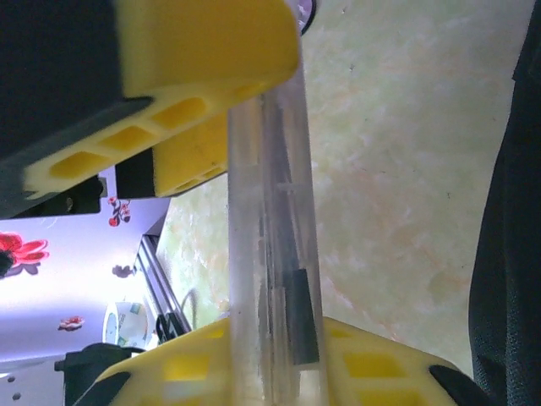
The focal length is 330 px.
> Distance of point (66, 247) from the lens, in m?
Somewhere near 0.594 m.
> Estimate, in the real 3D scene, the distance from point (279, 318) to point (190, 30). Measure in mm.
It comes to 52 mm.
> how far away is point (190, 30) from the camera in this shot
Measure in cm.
Somewhere near 5.1 cm.
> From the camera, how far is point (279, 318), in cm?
Depth: 6.3 cm.
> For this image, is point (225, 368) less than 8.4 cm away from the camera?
yes
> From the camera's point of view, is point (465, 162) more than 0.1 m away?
yes
